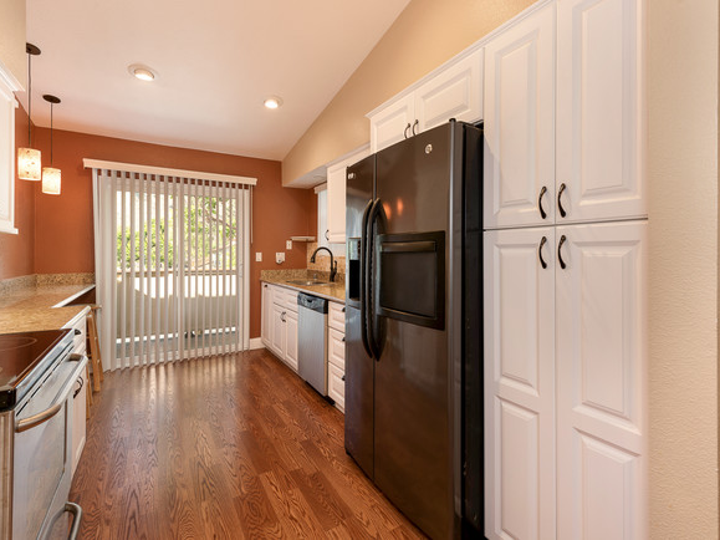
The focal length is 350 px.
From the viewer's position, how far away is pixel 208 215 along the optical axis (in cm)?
436

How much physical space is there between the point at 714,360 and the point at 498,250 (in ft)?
2.34

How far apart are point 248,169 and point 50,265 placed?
92.9 inches

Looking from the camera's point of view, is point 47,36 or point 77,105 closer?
point 47,36

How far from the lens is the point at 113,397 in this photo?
125 inches

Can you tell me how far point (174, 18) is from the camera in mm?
2438

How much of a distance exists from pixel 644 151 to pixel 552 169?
0.89 feet

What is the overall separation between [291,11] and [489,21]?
1.44m

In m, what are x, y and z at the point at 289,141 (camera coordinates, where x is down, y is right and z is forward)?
(-1.56, -0.85, 4.30)

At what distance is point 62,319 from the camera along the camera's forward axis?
1.92 meters

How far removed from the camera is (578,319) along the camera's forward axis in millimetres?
1120

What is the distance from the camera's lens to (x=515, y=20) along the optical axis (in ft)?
4.35

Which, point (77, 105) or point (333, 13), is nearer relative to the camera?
point (333, 13)

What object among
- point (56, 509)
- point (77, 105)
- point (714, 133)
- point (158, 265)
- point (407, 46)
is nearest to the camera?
point (714, 133)

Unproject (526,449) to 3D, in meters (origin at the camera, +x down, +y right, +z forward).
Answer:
(0.67, 0.62, 1.29)

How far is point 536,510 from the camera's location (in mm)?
1257

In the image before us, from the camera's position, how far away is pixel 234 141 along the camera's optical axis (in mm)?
4238

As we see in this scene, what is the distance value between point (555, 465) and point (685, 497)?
389mm

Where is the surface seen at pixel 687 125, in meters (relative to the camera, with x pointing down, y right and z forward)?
(-0.36, 0.81, 0.85)

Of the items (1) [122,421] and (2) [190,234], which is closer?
(1) [122,421]

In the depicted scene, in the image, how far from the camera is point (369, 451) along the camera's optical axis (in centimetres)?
195

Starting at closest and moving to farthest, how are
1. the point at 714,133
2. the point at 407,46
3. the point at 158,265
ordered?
1. the point at 714,133
2. the point at 407,46
3. the point at 158,265

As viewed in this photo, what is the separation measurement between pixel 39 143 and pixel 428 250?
4.34 m
